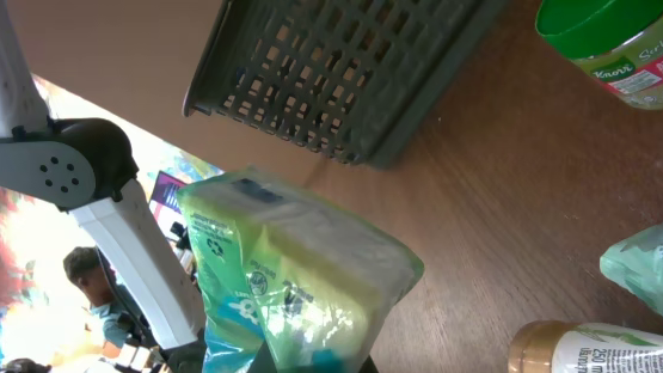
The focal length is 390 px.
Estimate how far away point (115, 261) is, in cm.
41.4
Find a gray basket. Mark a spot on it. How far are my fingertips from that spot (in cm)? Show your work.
Where the fingertips would meet: pixel (308, 356), depth ≈ 9.5 cm
Gray basket: pixel (325, 71), depth ≈ 46.8 cm
Ahead = object depth - fingertip depth = 46.8 - 9.5 = 37.3 cm
Right of the fingertips ≈ 2.0 cm
Down from the fingertips ≈ -20.7 cm
Total distance = sqrt(ahead^2 + right^2 + down^2) = sqrt(37.3^2 + 2.0^2 + (-20.7)^2) = 42.7 cm
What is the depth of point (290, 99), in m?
0.483
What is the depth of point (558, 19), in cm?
21.4
